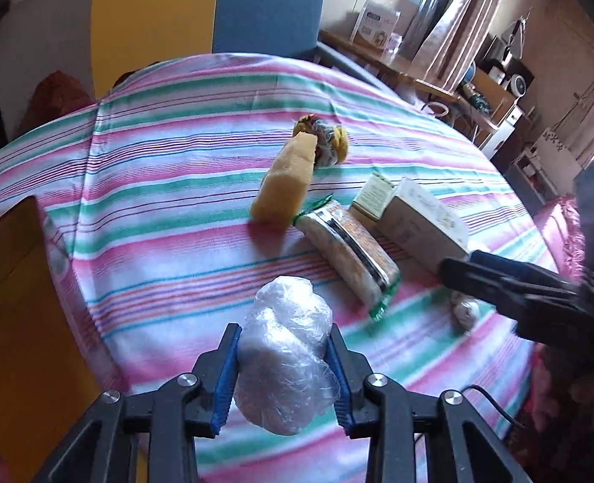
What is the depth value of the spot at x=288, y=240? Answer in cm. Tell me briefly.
The spot at x=288, y=240 appears at a camera distance of 22.7 centimetres.

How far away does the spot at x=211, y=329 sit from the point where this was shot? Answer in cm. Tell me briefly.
The distance from the camera to the spot at x=211, y=329 is 16.4 centimetres.

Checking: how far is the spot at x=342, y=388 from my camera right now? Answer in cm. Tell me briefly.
Relative to the camera, the spot at x=342, y=388 sits at a depth of 7.6 centimetres.

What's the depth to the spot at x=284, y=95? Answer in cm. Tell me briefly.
Relative to the camera, the spot at x=284, y=95 sits at a depth of 33.6 centimetres.

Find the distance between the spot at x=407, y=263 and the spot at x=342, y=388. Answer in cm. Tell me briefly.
The distance separating the spot at x=407, y=263 and the spot at x=342, y=388 is roughly 20.7 centimetres.

